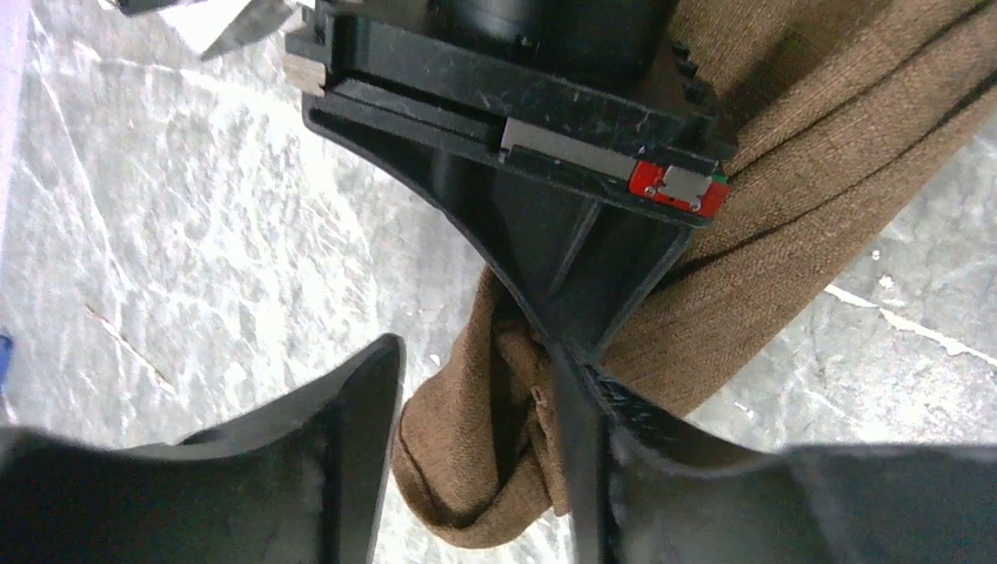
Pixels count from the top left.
> Robot self-check: advance 1 cm in gripper direction; still short of the napkin seen at (800, 201)? Return a boolean.
true
> Check whether the napkin seen at (800, 201) lies right of the TCP. Return a boolean.
true
